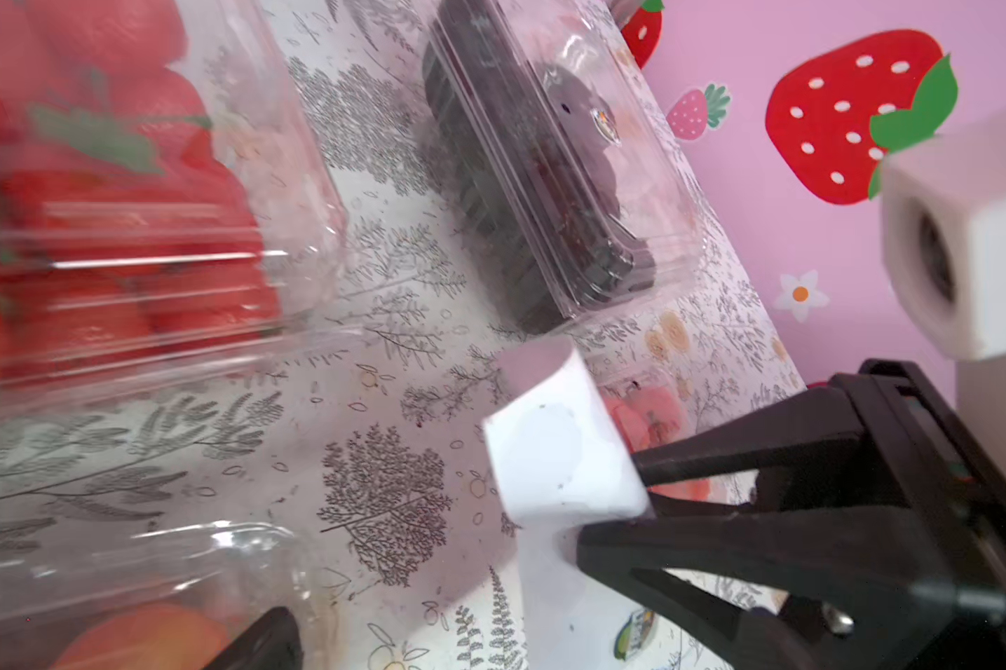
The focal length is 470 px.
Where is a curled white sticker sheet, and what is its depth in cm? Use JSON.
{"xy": [566, 474], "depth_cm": 11.4}
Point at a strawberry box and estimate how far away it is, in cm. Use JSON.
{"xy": [108, 212], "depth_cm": 12.9}
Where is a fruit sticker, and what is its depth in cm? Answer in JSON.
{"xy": [865, 101], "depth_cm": 52.8}
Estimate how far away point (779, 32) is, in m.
0.579
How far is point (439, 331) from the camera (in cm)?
24.8
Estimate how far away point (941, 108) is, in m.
0.485
